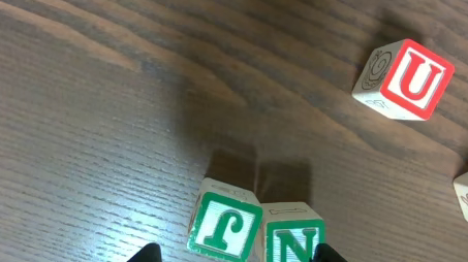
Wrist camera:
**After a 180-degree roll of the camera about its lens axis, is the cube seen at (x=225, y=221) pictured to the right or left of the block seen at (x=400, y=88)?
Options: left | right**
right

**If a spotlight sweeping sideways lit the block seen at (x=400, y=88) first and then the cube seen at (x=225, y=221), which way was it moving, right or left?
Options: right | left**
left

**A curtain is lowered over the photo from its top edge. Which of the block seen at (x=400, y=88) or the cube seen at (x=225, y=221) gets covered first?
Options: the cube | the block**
the block

